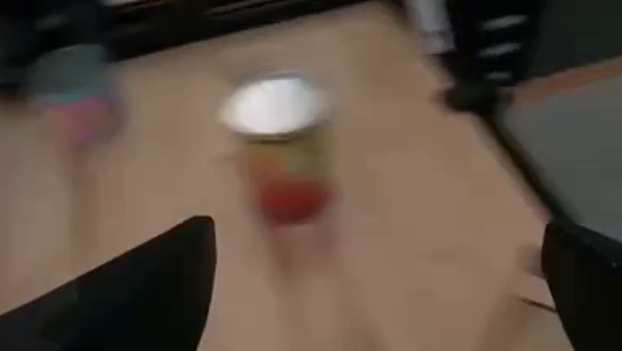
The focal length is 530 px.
What depth does the camera see the point at 258,15 at? -> About 55.9 centimeters from the camera.
Estimate the distance between the camera and the point at 36,44. -> Approximately 49.6 centimeters.
hey which is further back, the point at 121,105 or the point at 108,288 -> The point at 121,105 sits farther back.
What depth would a depth sensor at the camera report for the point at 260,240? -> It's 39.6 centimeters away.
From the camera's point of view, is the point at 456,126 more than 20 centimeters away? -> Yes.
